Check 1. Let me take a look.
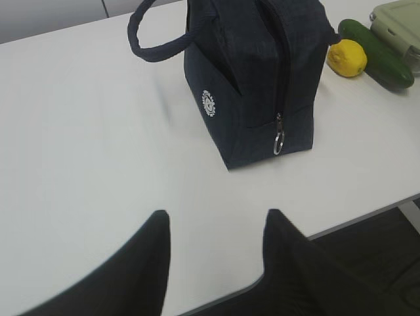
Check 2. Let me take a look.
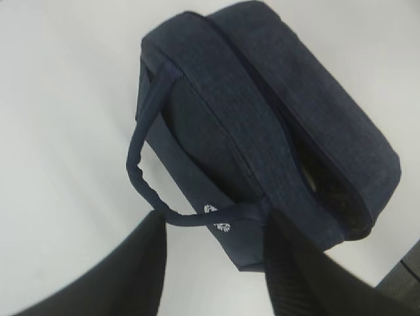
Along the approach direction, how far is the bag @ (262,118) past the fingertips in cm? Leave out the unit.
9.9

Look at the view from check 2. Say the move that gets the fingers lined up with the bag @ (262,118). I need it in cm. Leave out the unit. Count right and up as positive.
(+3.1, +1.6)

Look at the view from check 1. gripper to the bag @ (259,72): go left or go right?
right

